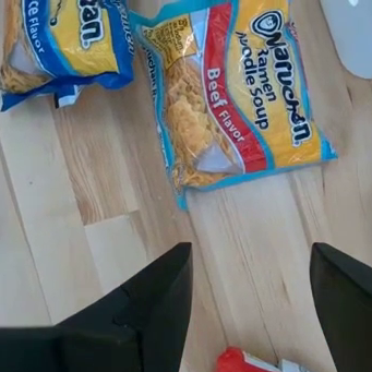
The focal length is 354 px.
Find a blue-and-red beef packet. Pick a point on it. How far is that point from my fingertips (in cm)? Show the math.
Where the fingertips would meet: at (257, 258), depth ≈ 10.9 cm
Blue-and-red beef packet: at (233, 93), depth ≈ 22.7 cm
Ahead = object depth - fingertip depth = 22.7 - 10.9 = 11.8 cm
Right of the fingertips ≈ -0.4 cm
Down from the fingertips ≈ -8.6 cm
Distance = √(ahead² + right² + down²) = √(11.8² + (-0.4)² + (-8.6)²) = 14.6 cm
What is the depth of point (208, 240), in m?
0.262
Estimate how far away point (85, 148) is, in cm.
26.6
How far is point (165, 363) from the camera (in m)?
0.074
